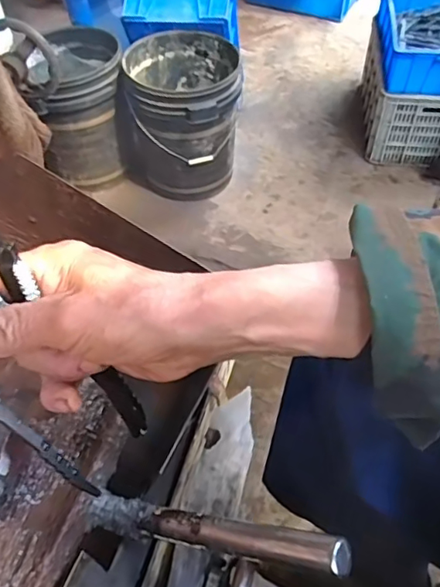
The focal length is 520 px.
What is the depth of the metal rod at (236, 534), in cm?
30.8
